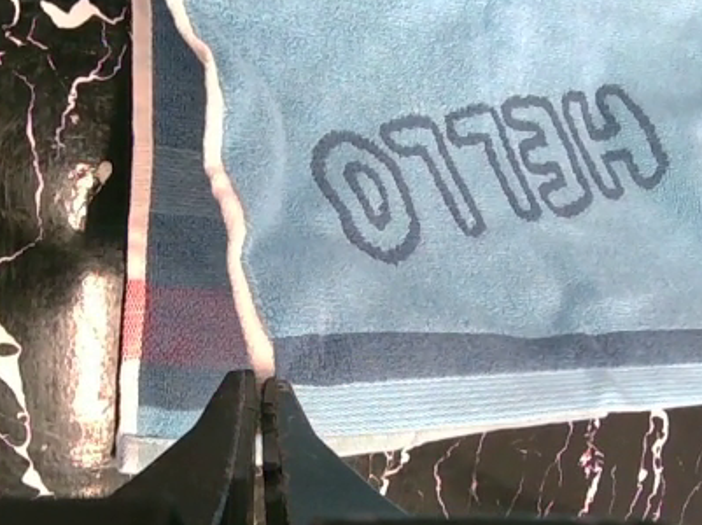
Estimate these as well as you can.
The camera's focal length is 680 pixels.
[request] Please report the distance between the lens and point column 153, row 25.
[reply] 0.214 metres
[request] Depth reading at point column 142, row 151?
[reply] 0.220 metres
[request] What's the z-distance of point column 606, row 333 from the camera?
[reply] 0.248 metres
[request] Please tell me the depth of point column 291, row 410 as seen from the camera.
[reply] 0.115 metres
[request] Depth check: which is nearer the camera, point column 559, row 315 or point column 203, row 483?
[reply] point column 203, row 483
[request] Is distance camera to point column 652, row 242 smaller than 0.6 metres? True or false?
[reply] true
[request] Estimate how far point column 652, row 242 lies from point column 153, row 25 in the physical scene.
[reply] 0.198 metres
